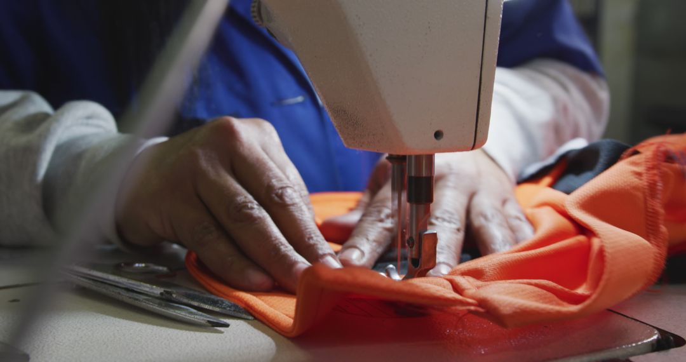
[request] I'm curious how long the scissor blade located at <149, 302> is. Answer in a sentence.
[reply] The estimate for the length of the scissor blade located at <149, 302> is 0.103 m.
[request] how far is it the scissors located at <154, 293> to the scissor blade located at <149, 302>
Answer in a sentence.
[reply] The direct distance between the scissors located at <154, 293> and the scissor blade located at <149, 302> works out to 0.013 m.
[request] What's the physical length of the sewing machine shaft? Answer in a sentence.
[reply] The object referred to as the sewing machine shaft is roughly 0.073 m long.
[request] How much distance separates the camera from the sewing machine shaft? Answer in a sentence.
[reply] The sewing machine shaft has a depth from the camera of 0.598 m.
